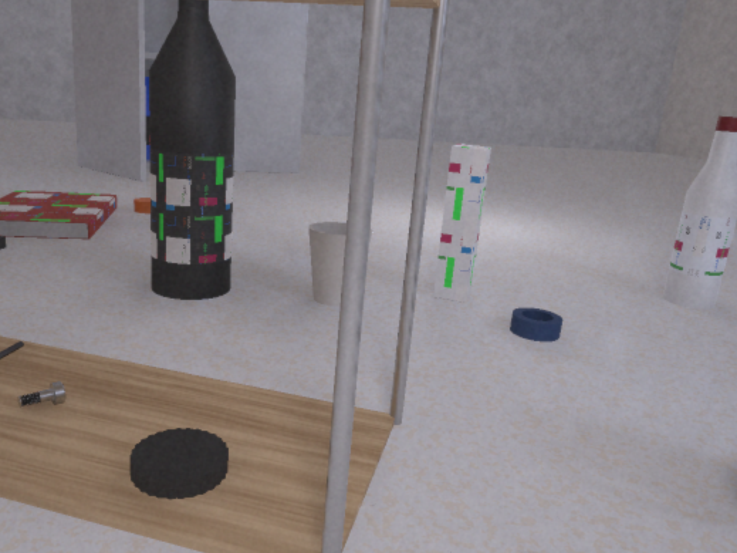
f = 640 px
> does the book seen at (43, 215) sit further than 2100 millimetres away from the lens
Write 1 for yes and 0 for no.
0
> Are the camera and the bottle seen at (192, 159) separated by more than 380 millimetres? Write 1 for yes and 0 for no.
1
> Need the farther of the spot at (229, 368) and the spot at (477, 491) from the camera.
The spot at (229, 368).
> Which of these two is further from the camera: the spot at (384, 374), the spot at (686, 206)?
The spot at (686, 206).
